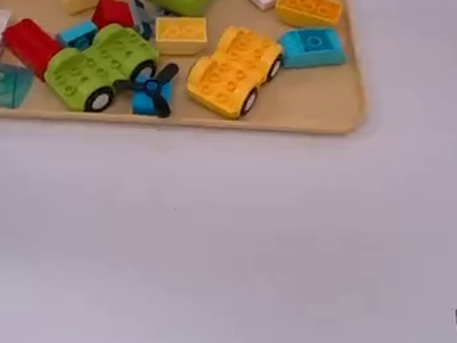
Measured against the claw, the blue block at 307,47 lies right.
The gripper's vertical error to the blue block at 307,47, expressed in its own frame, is 9 cm down.
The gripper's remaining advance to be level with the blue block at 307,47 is 41 cm.
